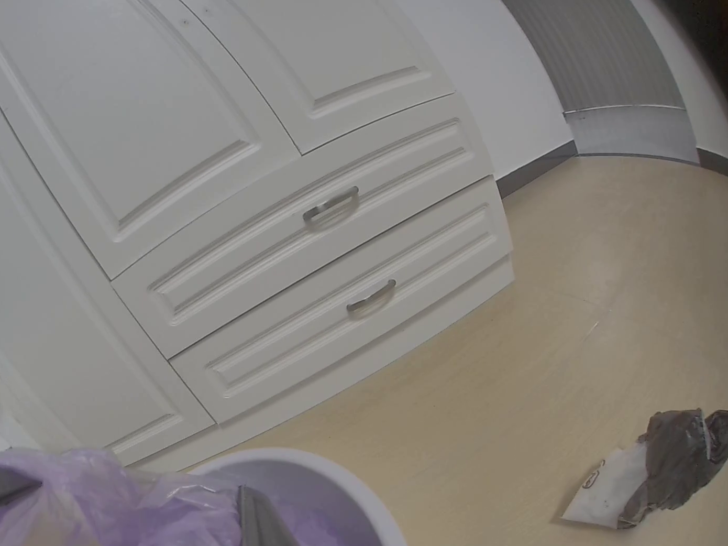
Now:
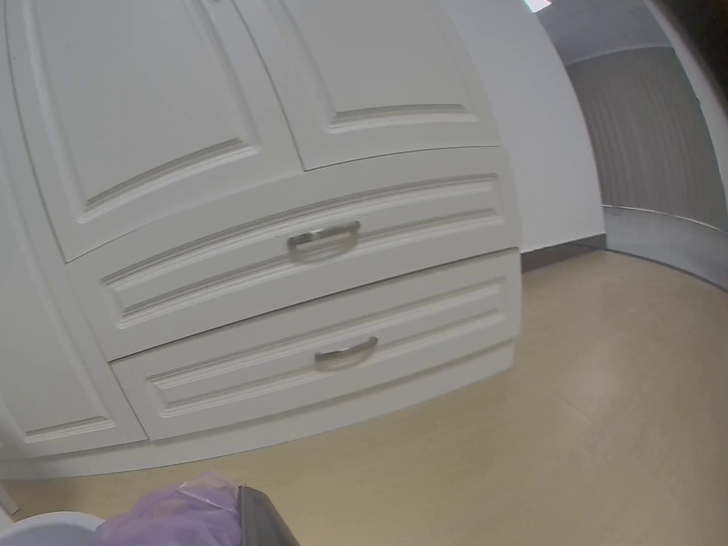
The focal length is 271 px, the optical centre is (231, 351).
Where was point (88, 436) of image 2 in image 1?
[158, 436]
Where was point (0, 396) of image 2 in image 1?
[63, 423]
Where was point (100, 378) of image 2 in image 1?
[162, 377]
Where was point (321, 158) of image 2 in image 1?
[312, 141]
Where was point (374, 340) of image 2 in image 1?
[392, 283]
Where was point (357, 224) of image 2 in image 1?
[355, 189]
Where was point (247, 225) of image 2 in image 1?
[266, 211]
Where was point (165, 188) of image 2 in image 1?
[187, 195]
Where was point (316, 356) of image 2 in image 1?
[347, 308]
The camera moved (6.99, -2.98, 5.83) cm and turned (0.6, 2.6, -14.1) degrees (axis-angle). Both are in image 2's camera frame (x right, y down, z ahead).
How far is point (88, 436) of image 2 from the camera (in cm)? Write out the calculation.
In image 1: (158, 436)
Lens distortion: too large to triangulate
Estimated depth ≈ 52.7 cm
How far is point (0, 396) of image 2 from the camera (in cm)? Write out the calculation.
In image 1: (63, 423)
Lens distortion: too large to triangulate
Estimated depth ≈ 51.0 cm
